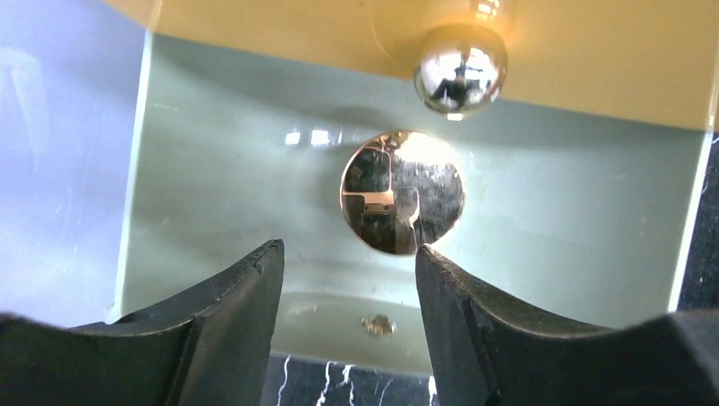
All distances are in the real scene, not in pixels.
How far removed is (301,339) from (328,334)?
0.70 inches

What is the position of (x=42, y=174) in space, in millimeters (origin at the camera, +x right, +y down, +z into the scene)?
(-159, -15, 180)

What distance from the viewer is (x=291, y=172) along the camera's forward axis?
0.218m

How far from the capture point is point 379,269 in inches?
8.91

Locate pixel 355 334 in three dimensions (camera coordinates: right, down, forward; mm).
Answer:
(-2, 83, 232)

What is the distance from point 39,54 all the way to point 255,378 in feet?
0.588

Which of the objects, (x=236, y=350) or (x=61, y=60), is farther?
(x=61, y=60)

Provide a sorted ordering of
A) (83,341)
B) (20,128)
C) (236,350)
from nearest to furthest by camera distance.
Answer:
1. (83,341)
2. (236,350)
3. (20,128)

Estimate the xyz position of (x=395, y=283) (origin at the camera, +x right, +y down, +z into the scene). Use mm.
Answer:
(22, 50, 228)

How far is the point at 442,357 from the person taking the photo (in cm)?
10.3

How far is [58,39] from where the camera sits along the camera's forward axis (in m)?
0.173

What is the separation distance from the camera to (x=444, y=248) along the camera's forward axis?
0.216 metres

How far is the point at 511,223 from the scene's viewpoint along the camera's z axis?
0.219 meters

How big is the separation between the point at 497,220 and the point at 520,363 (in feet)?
0.564

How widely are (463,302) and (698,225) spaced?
9.19 inches

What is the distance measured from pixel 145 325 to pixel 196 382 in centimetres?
1.4

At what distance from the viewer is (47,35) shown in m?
0.168

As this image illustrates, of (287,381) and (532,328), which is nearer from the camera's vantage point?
(532,328)

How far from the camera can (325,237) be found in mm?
223

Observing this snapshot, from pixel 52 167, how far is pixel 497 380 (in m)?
0.223

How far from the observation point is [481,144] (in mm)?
212

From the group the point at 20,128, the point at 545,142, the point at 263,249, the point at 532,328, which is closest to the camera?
the point at 532,328
